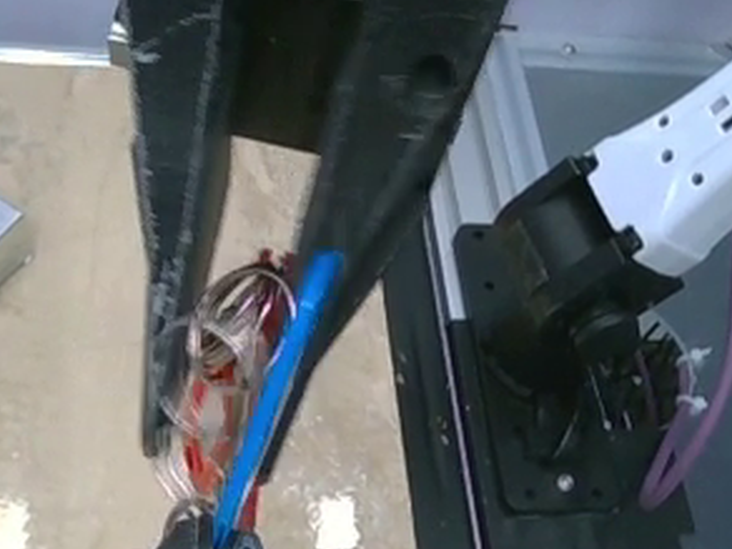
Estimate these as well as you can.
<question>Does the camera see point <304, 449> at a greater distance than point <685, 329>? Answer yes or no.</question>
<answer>no</answer>
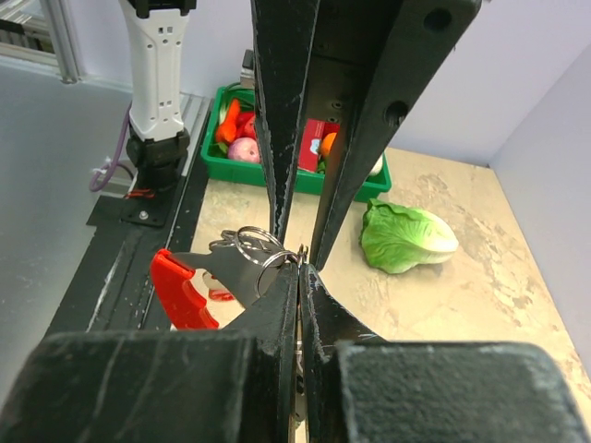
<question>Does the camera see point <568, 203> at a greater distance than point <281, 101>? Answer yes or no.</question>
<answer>yes</answer>
